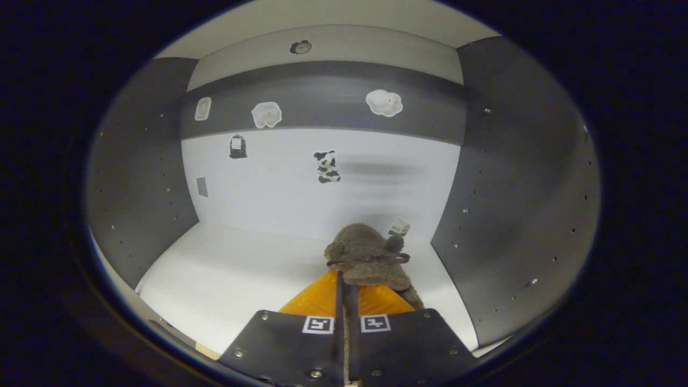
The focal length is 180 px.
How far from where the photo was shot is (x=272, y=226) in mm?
289

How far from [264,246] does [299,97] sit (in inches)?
10.90

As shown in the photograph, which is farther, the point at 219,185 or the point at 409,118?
the point at 219,185

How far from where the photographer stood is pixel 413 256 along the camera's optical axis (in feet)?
0.890

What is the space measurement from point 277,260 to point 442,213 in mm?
295

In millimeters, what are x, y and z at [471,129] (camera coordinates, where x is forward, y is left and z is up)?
(180, -183, 113)

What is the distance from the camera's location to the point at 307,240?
0.298 m

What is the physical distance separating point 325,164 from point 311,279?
0.187 metres

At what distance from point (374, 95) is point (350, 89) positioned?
3.2cm

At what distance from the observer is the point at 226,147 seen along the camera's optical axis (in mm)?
218

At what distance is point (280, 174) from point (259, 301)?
20.8cm

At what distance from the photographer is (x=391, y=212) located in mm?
272

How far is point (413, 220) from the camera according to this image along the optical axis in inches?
10.97

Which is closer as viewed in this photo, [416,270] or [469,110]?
[469,110]

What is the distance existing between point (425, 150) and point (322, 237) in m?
0.234

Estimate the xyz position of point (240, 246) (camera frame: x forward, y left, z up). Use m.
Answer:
(0.258, 0.190, -0.100)

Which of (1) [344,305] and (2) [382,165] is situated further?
(2) [382,165]

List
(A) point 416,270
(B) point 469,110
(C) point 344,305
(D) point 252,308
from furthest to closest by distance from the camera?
(A) point 416,270 > (B) point 469,110 > (D) point 252,308 > (C) point 344,305

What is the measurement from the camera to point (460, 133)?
0.201 meters

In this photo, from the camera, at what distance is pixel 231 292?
162mm

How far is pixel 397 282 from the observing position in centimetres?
11.8

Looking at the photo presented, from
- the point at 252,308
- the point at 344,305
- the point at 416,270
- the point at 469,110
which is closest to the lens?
the point at 344,305

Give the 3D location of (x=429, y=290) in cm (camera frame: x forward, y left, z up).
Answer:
(19.4, -12.2, -15.2)
